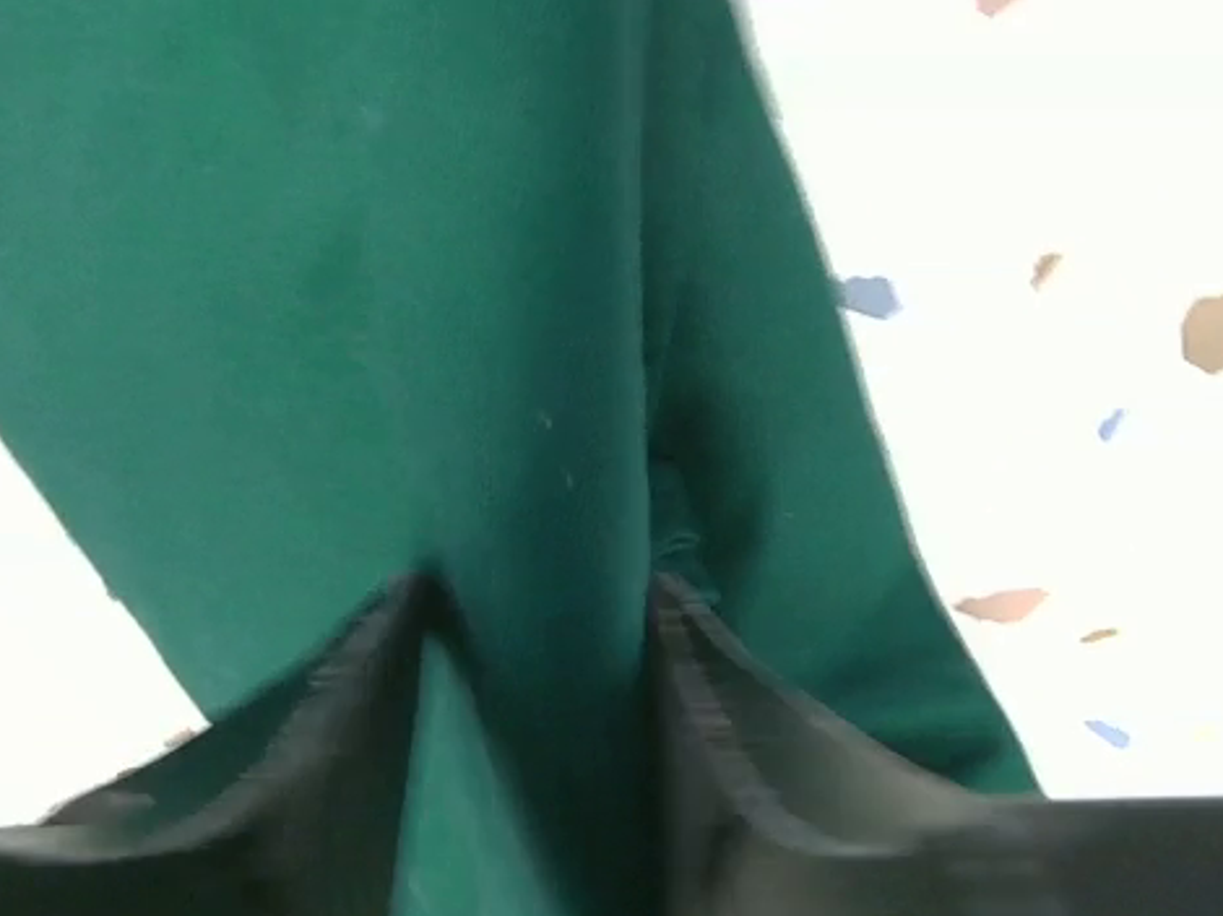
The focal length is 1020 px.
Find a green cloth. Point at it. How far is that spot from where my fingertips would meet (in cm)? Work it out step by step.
Where the fingertips would meet: at (535, 585), depth: about 14.8 cm
Green cloth: at (300, 141), depth: about 17.3 cm
Ahead = object depth - fingertip depth = 17.3 - 14.8 = 2.5 cm
Right of the fingertips: about -4.2 cm
Down from the fingertips: about -7.1 cm
Distance = sqrt(ahead^2 + right^2 + down^2) = sqrt(2.5^2 + (-4.2)^2 + (-7.1)^2) = 8.6 cm
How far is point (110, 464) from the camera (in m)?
0.199
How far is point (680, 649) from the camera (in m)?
0.112
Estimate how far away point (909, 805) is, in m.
0.068
